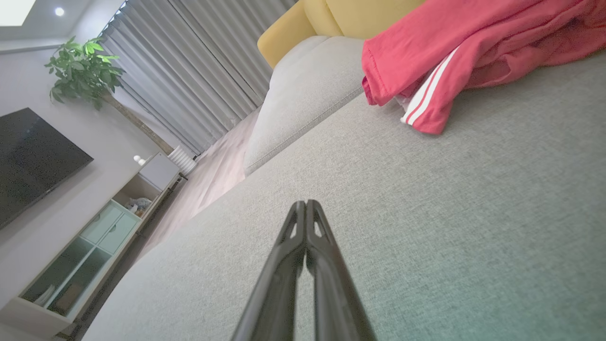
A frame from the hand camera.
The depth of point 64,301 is 1.55 meters.
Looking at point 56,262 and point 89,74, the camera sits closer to point 56,262.
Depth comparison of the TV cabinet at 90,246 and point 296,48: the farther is point 296,48.
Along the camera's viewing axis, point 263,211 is 0.30 meters out.
